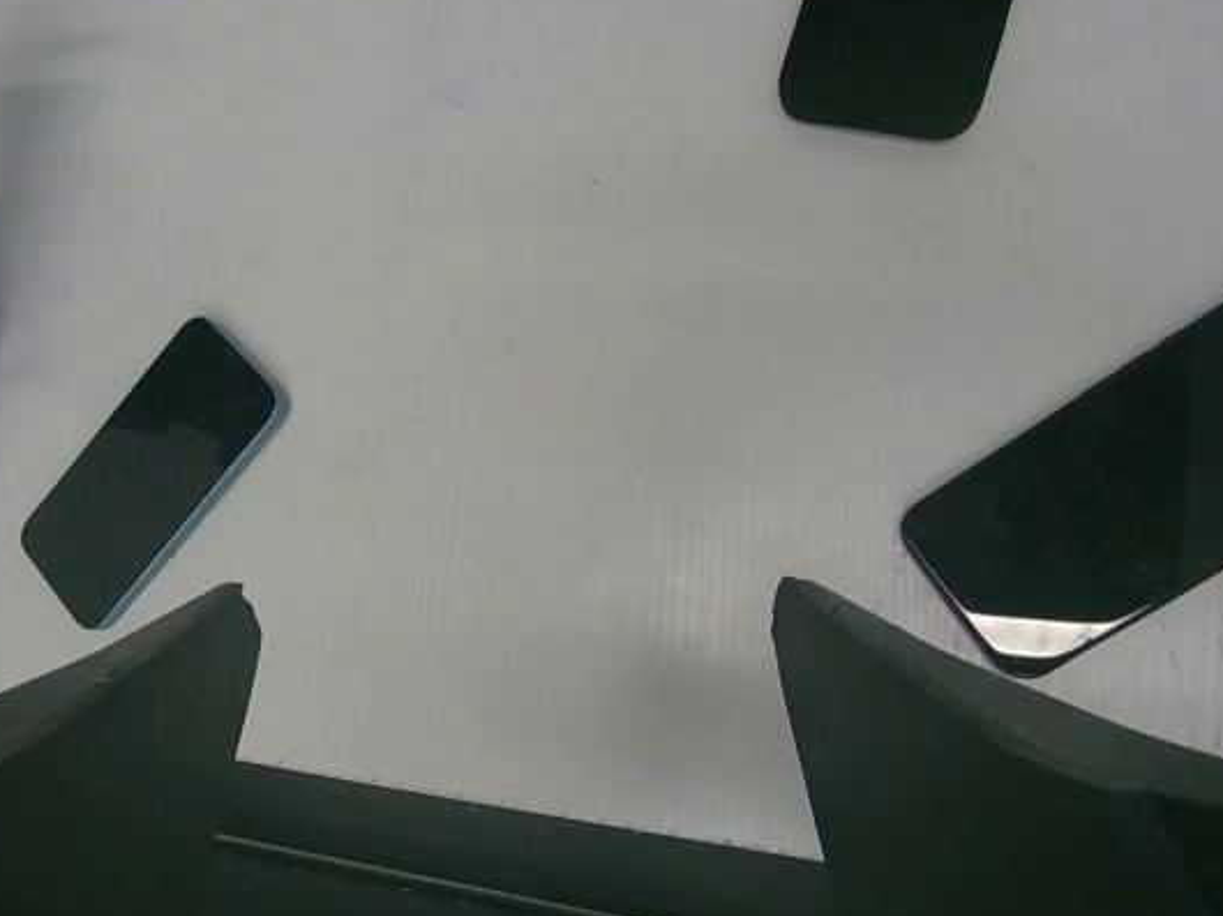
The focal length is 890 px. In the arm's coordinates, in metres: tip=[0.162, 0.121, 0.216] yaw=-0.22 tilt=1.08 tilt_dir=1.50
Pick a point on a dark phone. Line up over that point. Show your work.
Dark phone: at (1122, 501)
Going straight down, the gripper lands at: (670, 622)
Gap right in the image: about 0.156 m
Gap up in the image: about 0.038 m
Image right, in the arm's axes = (cos(yaw), sin(yaw)) = (cos(-0.22), sin(-0.22)) = (0.976, -0.218)
Image up, in the arm's axes = (-sin(yaw), cos(yaw)) = (0.218, 0.976)
Move = gap right * image right + gap up * image up = 0.156 * (0.976, -0.218) + 0.038 * (0.218, 0.976) = (0.161, 0.003) m
New position = tip + move = (0.162, 0.121) + (0.161, 0.003) = (0.323, 0.124) m
Distance to move = sqrt(0.161^2 + 0.003^2) = 0.161 m
Lined up before the move (within 0.02 m)? 0.161 >= 0.02, so no
